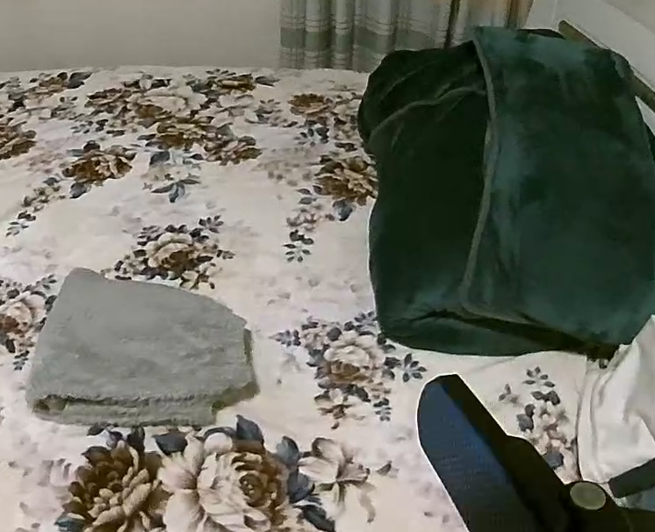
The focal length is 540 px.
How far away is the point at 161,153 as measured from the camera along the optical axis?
1.248m

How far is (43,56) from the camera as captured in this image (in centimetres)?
174.3

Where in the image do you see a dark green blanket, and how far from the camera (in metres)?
(521,190), 0.848 metres

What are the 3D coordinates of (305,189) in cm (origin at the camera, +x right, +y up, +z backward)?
(-4.7, 16.6, -118.7)

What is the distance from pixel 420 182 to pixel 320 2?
1020mm

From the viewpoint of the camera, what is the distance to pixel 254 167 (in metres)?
1.236

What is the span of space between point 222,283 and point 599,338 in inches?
26.25

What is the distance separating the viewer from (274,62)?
1.844 m

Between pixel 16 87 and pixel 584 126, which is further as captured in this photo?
pixel 16 87

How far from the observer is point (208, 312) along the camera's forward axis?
2.914 ft

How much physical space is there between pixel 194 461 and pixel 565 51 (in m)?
1.014

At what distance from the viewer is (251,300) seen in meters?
0.935

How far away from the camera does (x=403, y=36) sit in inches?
70.98

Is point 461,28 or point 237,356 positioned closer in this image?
point 237,356

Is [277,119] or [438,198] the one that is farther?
[277,119]

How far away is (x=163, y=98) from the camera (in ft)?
4.793

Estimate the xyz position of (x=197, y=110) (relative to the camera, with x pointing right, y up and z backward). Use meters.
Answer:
(-0.345, 0.425, -1.421)

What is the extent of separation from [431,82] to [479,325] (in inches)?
19.71
